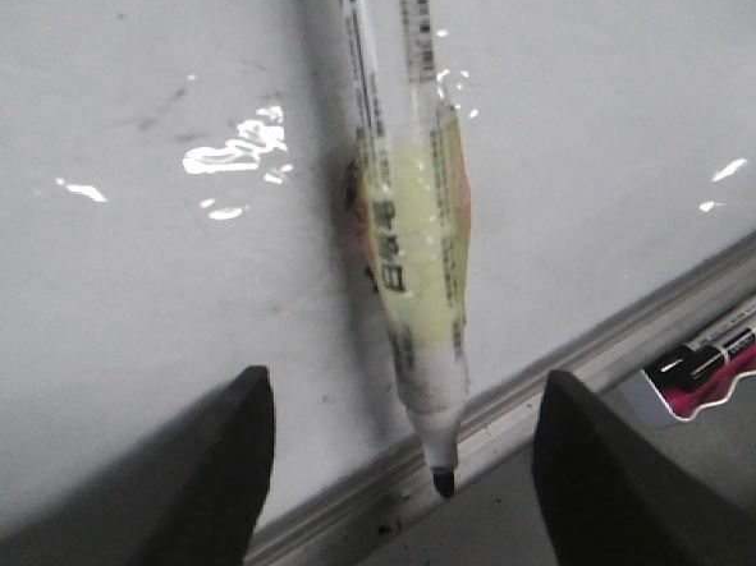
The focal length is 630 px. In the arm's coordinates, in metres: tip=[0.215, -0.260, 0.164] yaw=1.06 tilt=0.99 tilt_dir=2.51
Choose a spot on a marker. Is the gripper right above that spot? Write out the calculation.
Marker: at (417, 272)
Where the gripper would land: (372, 467)
Error right in the image ≈ -0.002 m
Error up in the image ≈ 0.023 m
Image right, in the arm's axes = (cos(yaw), sin(yaw)) = (cos(1.06), sin(1.06)) = (0.489, 0.872)
Image up, in the arm's axes = (-sin(yaw), cos(yaw)) = (-0.872, 0.489)
Move = error right · image right + error up · image up = -0.002 · (0.489, 0.872) + 0.023 · (-0.872, 0.489) = (-0.021, 0.010) m
Target = tip + move = (0.215, -0.260) + (-0.021, 0.010) = (0.194, -0.250) m
Distance to move = √((-0.021)² + 0.010²) = 0.023 m
Lined up (within 0.02 m)? 0.023 ≥ 0.02, so no
